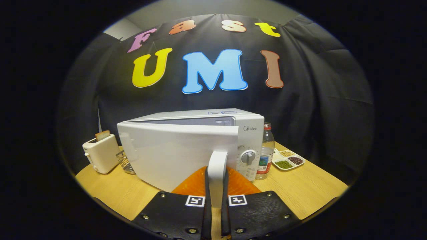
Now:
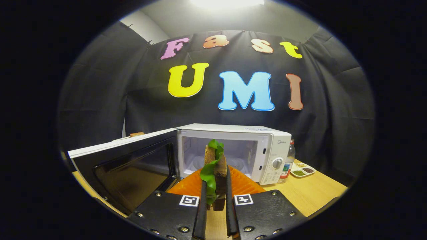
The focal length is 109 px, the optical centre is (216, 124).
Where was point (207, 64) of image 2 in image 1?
[170, 49]
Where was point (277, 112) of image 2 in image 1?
[252, 91]
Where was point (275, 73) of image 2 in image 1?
[248, 50]
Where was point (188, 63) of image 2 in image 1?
[152, 51]
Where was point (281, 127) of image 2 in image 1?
[259, 109]
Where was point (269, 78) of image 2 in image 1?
[239, 54]
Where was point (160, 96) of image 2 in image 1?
[125, 89]
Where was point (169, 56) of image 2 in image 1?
[135, 49]
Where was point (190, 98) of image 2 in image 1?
[154, 87]
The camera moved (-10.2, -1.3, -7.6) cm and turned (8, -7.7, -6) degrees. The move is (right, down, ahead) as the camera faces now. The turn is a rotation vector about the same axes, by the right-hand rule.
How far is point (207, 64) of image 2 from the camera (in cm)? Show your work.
Same point in image 1: (170, 49)
Lens distortion: too large to triangulate
Depth by eye ≈ 68.6 cm
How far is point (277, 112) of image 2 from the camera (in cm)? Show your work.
Same point in image 1: (252, 91)
Lens distortion: too large to triangulate
Depth by eye ≈ 61.5 cm
